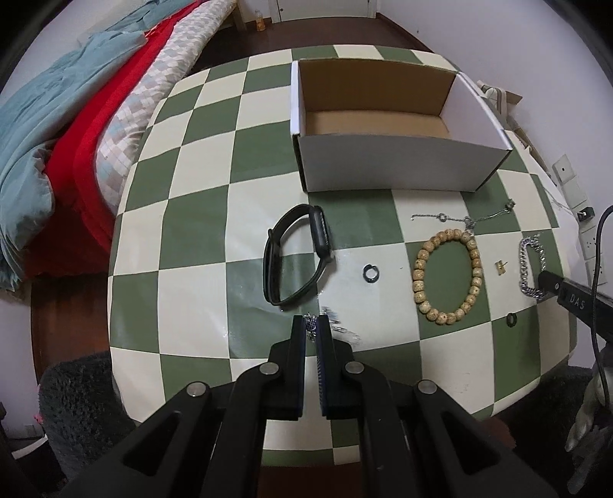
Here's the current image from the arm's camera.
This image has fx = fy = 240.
Hey, which is nearer the camera, the table at (199, 238) or point (281, 388)? point (281, 388)
Hey, which is nearer the camera, the empty box at (387, 169) or point (365, 383)? point (365, 383)
Hey, which is nearer the camera, point (127, 190) or point (111, 330)? point (111, 330)
Hey, which is nearer the camera, point (213, 133) or point (213, 323)? point (213, 323)
how far between the table at (199, 238) and point (213, 133)
I need it in inches. Roughly is fine. Leave out the unit. 6
Please tell me the depth of point (403, 287) as seen from the camera. I need it in inches. Roughly is fine. Leave out the unit. 7
